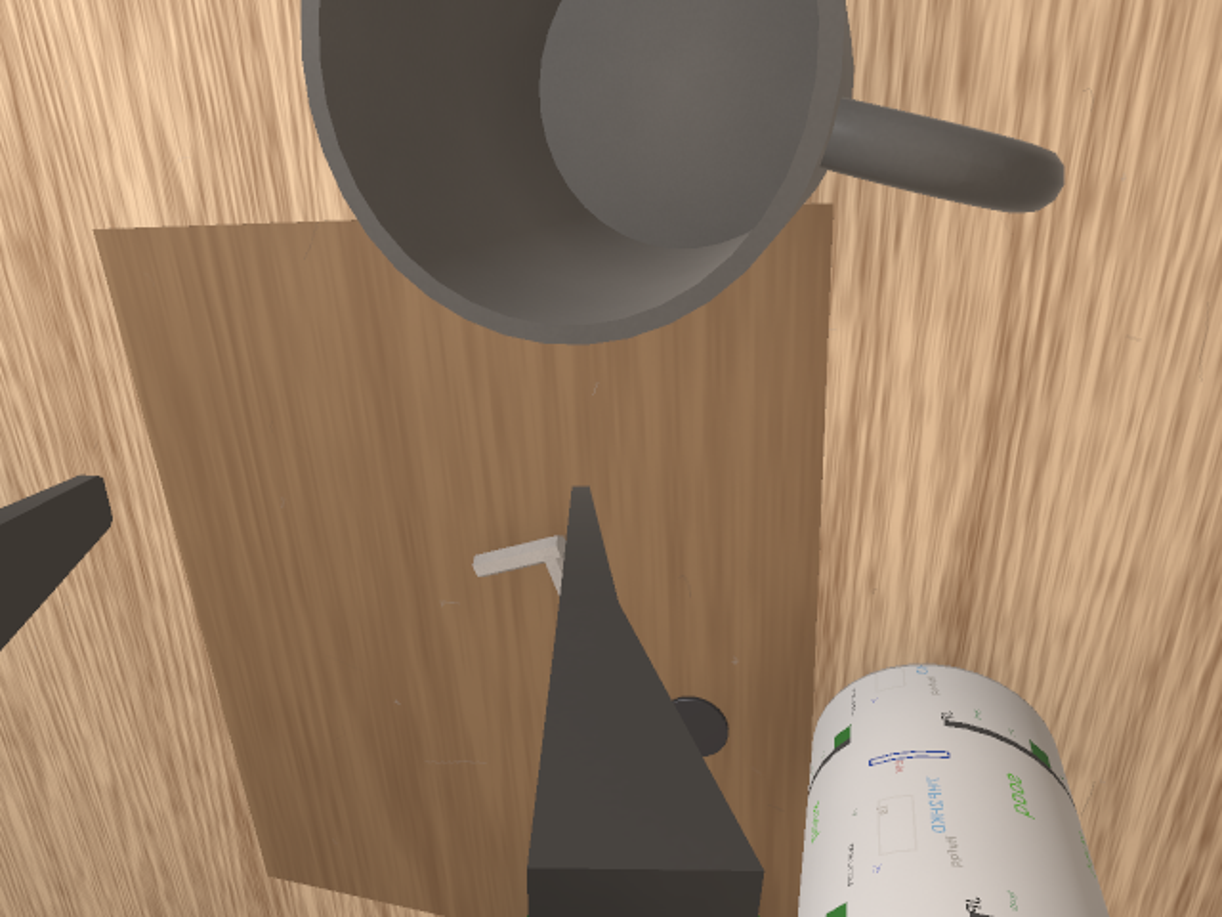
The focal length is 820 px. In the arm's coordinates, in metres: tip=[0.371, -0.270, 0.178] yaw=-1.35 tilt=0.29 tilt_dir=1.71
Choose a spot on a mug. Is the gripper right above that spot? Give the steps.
Mug: at (611, 148)
Going straight down, the gripper lands at: (591, 325)
Gap right in the image ≈ 0.005 m
Gap up in the image ≈ 0.045 m
Image right, in the arm's axes = (cos(yaw), sin(yaw)) = (cos(-1.35), sin(-1.35)) = (0.219, -0.976)
Image up, in the arm's axes = (-sin(yaw), cos(yaw)) = (0.976, 0.219)
Move = gap right × image right + gap up × image up = 0.005 × (0.219, -0.976) + 0.045 × (0.976, 0.219) = (0.045, 0.005) m
Goal = tip + move = (0.371, -0.270) + (0.045, 0.005) = (0.416, -0.265) m
Length of the move = √(0.045² + 0.005²) = 0.045 m
Lined up (within 0.02 m)? 0.045 ≥ 0.02, so no
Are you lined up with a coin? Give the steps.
Coin: at (703, 723)
Going straight down, the gripper lands at: (591, 325)
Gap right in the image ≈ 0.039 m
Gap up in the image ≈ -0.122 m
Image right, in the arm's axes = (cos(yaw), sin(yaw)) = (cos(-1.35), sin(-1.35)) = (0.219, -0.976)
Image up, in the arm's axes = (-sin(yaw), cos(yaw)) = (0.976, 0.219)
Move = gap right × image right + gap up × image up = 0.039 × (0.219, -0.976) + (-0.122) × (0.976, 0.219) = (-0.111, -0.065) m
Goal = tip + move = (0.371, -0.270) + (-0.111, -0.065) = (0.260, -0.335) m
Length of the move = √((-0.111)² + (-0.065)²) = 0.129 m
Lined up (within 0.02 m)? 0.129 ≥ 0.02, so no
